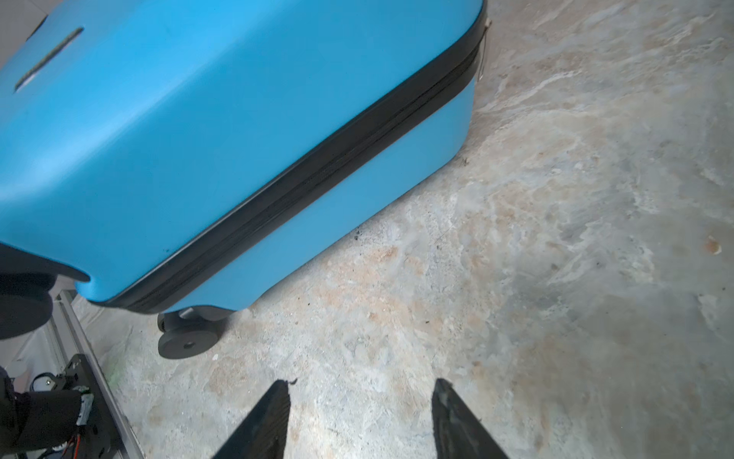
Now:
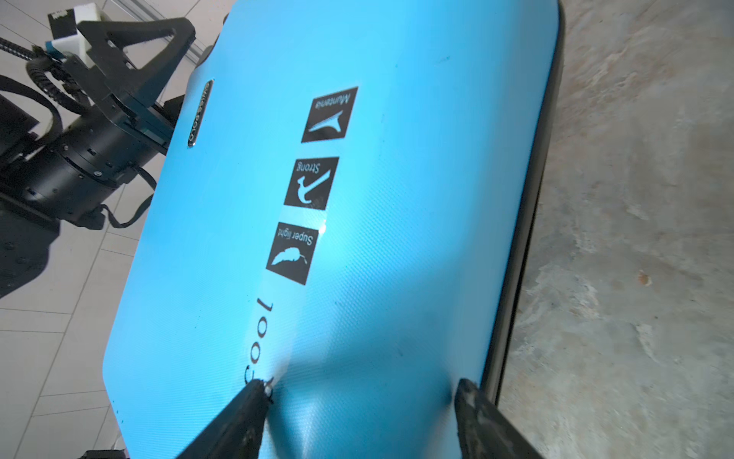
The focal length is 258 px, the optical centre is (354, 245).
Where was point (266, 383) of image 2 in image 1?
moved
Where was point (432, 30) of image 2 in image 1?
out of view
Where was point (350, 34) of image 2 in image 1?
out of view
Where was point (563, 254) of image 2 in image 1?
[617, 212]
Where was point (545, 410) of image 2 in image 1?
[574, 379]
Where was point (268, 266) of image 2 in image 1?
out of view
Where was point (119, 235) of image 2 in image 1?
hidden
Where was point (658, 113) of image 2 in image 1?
out of view
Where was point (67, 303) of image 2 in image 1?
out of view
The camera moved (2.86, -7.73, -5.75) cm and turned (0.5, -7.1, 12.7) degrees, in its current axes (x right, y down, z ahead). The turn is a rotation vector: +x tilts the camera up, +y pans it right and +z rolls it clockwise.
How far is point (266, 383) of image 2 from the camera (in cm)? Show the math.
Same point in image 1: it moved, so can't triangulate
Estimated depth ≈ 9.4 cm
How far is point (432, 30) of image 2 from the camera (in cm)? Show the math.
Same point in image 1: out of view, so can't triangulate
Estimated depth ≈ 9.3 cm
